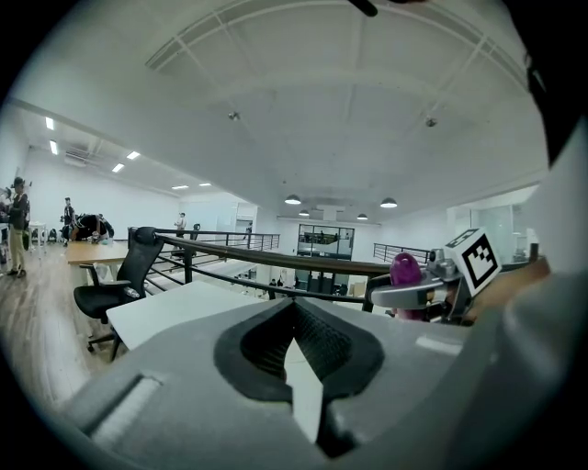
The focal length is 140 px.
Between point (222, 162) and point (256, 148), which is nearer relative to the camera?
point (222, 162)

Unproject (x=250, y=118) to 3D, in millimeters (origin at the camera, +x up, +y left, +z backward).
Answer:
(2417, 918, -2364)

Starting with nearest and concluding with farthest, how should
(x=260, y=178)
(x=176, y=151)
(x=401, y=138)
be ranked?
(x=176, y=151)
(x=401, y=138)
(x=260, y=178)

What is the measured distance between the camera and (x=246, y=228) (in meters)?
6.245

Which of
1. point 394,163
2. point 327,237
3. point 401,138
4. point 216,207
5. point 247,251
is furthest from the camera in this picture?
point 327,237

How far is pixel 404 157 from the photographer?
287.6cm

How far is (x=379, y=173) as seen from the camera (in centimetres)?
389.1

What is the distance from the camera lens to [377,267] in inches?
29.84

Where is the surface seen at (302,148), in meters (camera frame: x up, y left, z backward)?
(2.274, -0.235, -3.363)

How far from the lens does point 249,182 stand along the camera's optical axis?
4091mm

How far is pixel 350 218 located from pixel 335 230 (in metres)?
1.132

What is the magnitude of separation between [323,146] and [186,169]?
321.6 centimetres

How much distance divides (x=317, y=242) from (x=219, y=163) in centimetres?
651.9

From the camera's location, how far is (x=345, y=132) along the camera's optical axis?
2.672m

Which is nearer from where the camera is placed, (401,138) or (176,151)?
(176,151)

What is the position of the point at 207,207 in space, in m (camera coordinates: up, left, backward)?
(1.198, 3.971, -5.696)

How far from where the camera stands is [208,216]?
5.640m

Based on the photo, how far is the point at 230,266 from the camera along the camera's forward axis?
3828mm

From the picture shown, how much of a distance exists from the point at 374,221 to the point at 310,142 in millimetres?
6352

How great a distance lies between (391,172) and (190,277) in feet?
17.440

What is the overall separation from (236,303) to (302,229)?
7624 mm

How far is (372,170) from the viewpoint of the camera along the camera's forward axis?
12.494 ft

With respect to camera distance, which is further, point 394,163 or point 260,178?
point 260,178
